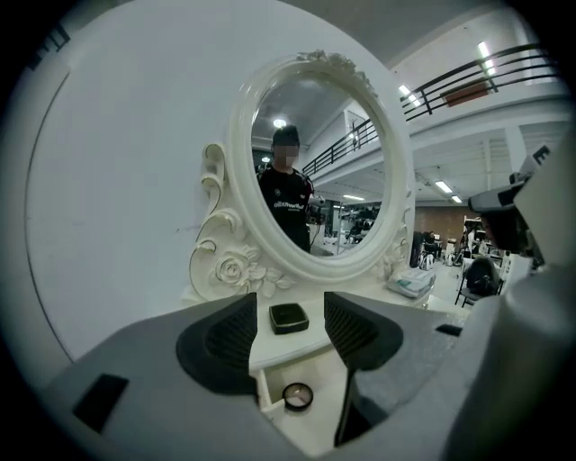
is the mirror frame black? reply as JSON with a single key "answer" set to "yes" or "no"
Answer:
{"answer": "no"}
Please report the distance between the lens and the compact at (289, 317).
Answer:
22.1 cm
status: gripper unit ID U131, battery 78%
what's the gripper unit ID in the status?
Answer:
The gripper unit ID is U131.
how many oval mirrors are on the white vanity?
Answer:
There is one oval mirror.
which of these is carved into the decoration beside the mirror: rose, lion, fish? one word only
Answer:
Rose
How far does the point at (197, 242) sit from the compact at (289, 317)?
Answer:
21.6 cm
